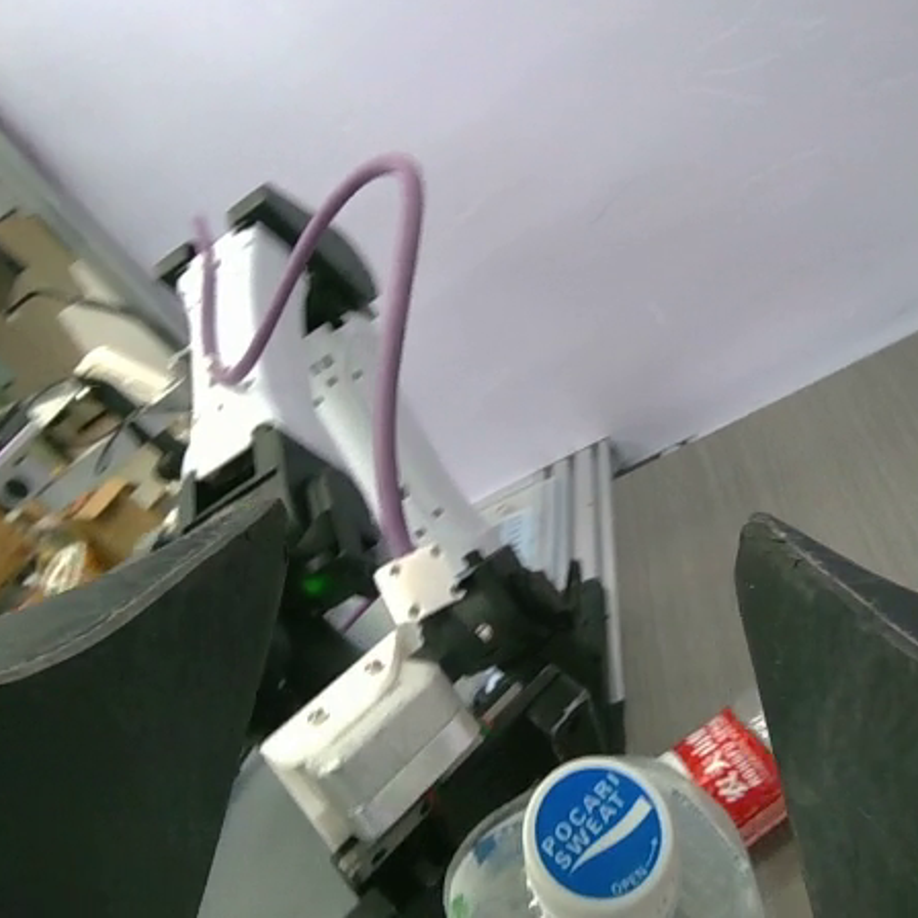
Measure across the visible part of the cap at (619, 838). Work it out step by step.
True size ≈ 2.8 cm
Edge pixels: (523, 838), (673, 838)
Size in the image = 673 - 523 = 150 px
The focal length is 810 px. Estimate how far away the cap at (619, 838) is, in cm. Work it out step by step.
Distance from the camera = focal length × true size / size in the image = 810 × 2.8 / 150 = 15.1 cm
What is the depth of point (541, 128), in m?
0.696
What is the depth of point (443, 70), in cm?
67.8
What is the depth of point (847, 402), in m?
0.680
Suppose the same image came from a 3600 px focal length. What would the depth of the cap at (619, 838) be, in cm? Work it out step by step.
Distance from the camera = focal length × true size / size in the image = 3600 × 2.8 / 150 = 67.2 cm
